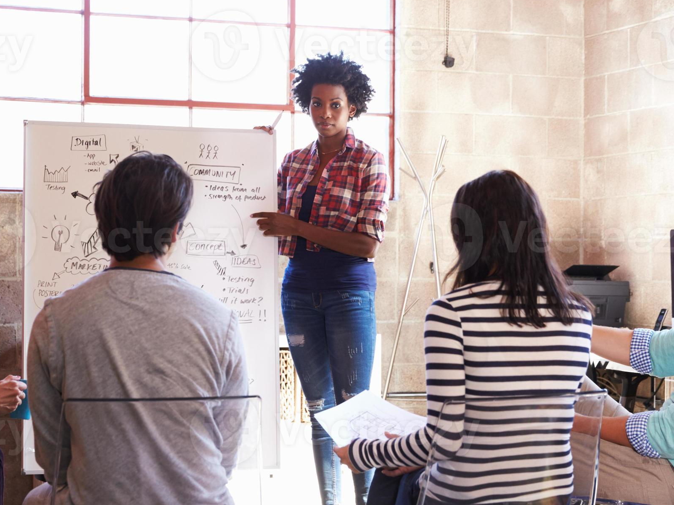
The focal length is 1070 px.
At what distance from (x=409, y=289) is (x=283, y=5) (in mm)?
1457

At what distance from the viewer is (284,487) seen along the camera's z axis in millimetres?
4853

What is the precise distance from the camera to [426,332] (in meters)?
2.09

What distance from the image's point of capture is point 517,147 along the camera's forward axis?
17.3ft

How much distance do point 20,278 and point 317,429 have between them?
1657 millimetres

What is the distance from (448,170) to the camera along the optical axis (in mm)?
5132

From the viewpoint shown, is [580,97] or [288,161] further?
[580,97]

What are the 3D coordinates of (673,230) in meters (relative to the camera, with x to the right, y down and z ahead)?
(1.39, -0.09, 4.50)

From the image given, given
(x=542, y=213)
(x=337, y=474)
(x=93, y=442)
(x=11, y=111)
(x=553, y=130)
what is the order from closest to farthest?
(x=93, y=442) < (x=542, y=213) < (x=337, y=474) < (x=11, y=111) < (x=553, y=130)

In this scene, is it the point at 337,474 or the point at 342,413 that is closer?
the point at 342,413

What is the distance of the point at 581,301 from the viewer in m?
2.16

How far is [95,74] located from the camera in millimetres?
4688

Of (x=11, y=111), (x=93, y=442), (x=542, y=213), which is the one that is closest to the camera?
(x=93, y=442)

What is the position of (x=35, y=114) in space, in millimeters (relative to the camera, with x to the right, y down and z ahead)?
(-1307, -597, 4584)

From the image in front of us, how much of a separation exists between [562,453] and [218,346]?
0.68 metres

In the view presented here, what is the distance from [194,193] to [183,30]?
158 centimetres

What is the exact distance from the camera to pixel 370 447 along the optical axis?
2.17 meters

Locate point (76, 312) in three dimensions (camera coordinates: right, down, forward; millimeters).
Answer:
(-457, 105, 1854)

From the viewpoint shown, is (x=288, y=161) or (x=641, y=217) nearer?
(x=288, y=161)

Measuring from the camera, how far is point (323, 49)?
16.6ft

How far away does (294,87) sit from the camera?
3.75m

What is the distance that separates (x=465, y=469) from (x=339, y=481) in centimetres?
153

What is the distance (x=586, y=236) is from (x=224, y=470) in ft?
12.3
